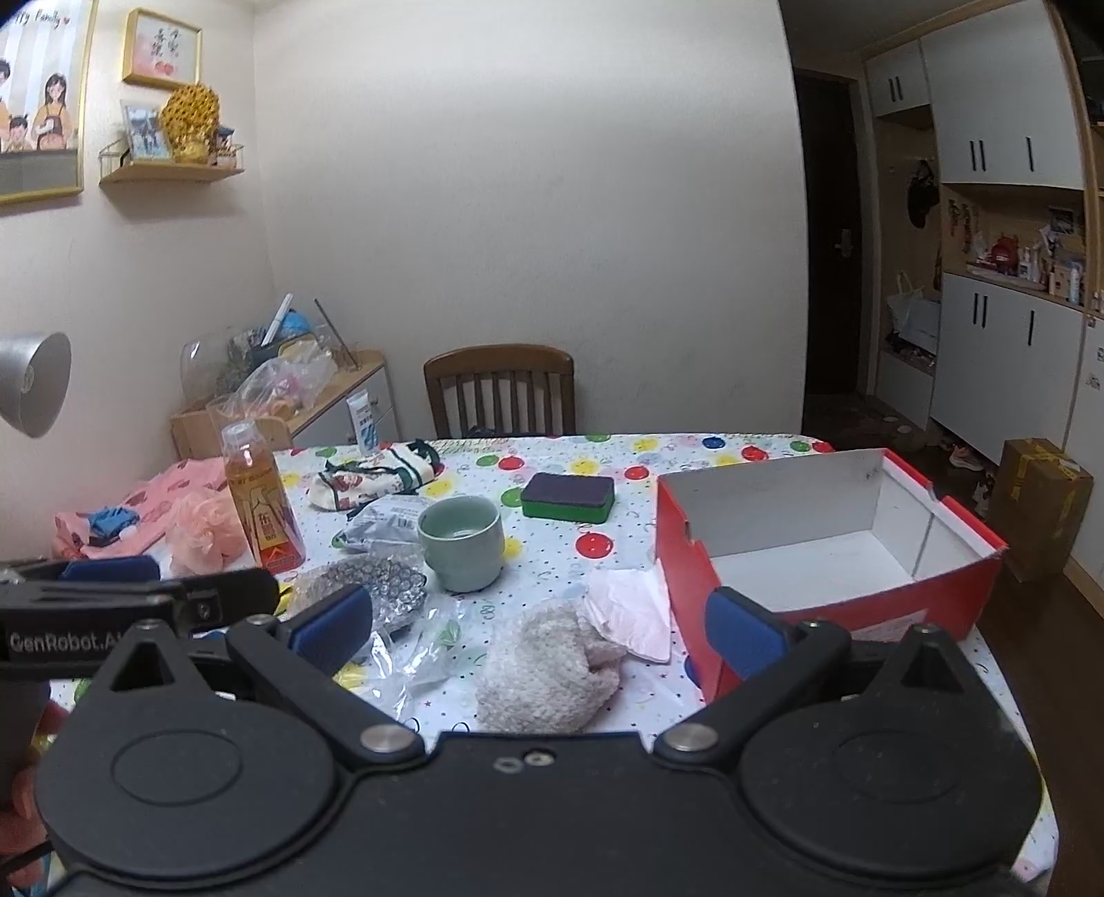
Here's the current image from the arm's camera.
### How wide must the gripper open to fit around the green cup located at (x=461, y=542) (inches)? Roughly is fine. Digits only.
3

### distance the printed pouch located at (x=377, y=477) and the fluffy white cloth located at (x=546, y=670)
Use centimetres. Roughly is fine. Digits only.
44

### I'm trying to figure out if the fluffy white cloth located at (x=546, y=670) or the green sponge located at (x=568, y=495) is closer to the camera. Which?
fluffy white cloth

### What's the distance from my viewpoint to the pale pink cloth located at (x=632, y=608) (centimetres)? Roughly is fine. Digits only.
44

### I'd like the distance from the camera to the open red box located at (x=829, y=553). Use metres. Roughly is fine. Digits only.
0.48

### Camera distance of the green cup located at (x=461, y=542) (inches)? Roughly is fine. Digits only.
18

